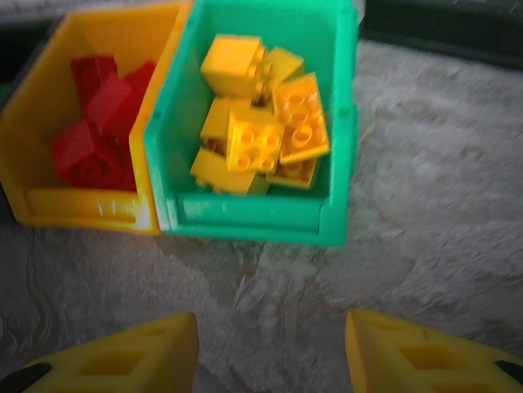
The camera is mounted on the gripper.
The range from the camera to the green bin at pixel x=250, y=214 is 206 mm.
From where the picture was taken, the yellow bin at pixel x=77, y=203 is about 238 mm away.
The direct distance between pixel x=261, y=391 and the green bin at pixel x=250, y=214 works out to 104 mm.
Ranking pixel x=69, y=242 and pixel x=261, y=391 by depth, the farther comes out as pixel x=69, y=242.
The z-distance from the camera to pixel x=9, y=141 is 241 mm.
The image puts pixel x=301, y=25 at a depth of 259 mm.
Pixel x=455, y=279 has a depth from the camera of 201 mm.
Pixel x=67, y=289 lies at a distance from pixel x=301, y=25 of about 269 mm.
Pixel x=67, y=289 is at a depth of 256 mm.
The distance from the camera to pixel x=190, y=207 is 214 mm.
